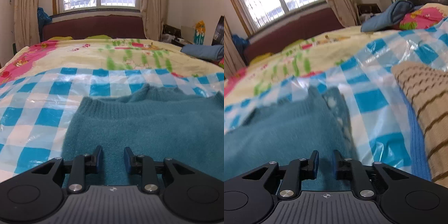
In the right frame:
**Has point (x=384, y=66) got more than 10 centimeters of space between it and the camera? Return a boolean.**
true

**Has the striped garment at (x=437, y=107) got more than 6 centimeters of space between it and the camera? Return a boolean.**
true

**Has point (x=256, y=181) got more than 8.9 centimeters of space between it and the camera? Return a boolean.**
false

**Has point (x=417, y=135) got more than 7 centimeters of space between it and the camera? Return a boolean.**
true

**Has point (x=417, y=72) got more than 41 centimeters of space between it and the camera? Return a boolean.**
false

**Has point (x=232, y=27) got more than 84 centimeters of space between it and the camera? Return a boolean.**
true

